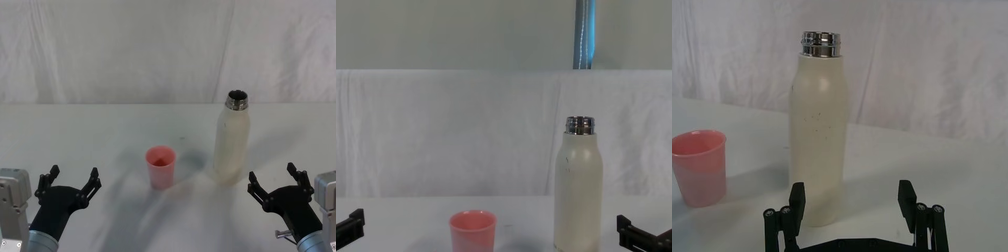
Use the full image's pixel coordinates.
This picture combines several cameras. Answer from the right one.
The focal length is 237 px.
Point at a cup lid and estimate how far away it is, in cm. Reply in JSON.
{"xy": [698, 167], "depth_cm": 28.0}
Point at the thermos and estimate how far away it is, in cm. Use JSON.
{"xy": [817, 138], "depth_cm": 24.6}
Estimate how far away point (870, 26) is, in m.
0.56
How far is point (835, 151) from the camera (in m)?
0.26
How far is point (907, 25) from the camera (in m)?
0.55
